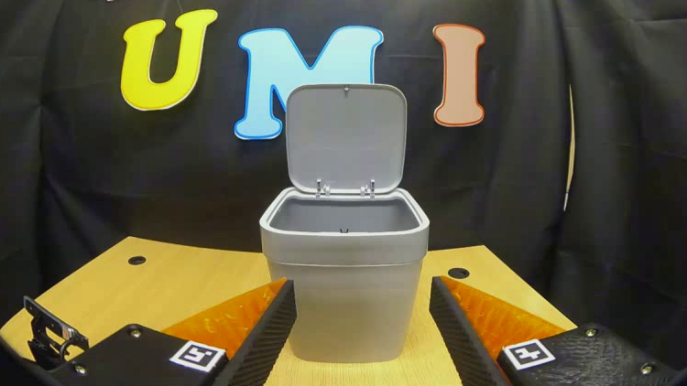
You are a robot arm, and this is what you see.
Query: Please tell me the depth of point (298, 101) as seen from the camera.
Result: 16.8 in.
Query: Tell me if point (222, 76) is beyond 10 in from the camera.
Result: Yes.
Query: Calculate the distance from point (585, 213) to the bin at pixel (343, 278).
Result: 28.1 in.
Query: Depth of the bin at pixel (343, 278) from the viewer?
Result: 12.7 in.
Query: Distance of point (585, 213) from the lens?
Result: 23.4 in.
